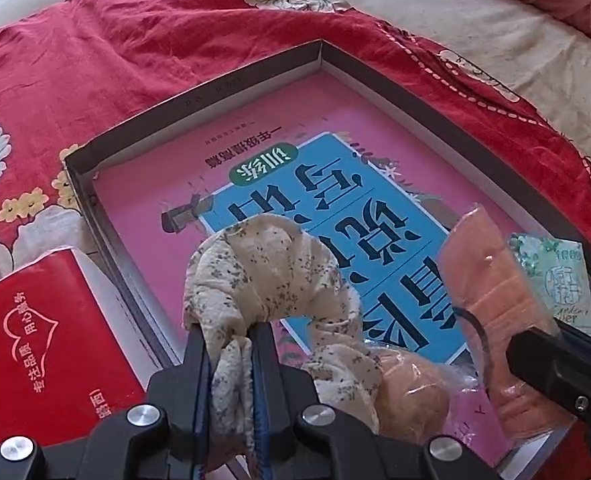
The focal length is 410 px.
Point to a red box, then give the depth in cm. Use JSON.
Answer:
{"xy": [37, 345], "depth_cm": 11.8}

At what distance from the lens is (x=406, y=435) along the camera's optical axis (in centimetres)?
13.4

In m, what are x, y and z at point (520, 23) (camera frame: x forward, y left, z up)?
(0.429, -0.309, 0.276)

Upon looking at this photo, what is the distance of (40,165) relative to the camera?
276mm

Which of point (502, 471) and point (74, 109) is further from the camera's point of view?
point (74, 109)

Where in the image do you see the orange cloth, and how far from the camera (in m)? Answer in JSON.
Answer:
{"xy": [482, 278], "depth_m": 0.160}

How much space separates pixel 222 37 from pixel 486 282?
0.322 meters

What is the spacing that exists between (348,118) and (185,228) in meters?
0.148

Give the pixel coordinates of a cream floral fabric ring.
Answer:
(271, 271)

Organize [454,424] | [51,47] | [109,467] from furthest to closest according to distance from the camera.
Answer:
[51,47], [454,424], [109,467]

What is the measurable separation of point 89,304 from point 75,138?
223 mm

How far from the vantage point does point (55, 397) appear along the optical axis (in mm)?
109

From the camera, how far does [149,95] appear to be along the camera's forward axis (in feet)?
1.032

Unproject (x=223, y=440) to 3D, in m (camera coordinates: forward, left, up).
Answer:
(0.094, 0.017, -0.051)

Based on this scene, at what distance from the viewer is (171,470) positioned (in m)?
0.067

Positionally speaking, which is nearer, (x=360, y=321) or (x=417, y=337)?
(x=360, y=321)

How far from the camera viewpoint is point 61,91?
1.093 feet

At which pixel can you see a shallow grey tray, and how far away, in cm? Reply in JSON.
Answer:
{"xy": [325, 51], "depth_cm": 31.5}

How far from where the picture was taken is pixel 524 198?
0.237 m

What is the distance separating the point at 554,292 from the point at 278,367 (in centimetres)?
17.1

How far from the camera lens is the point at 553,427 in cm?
12.0
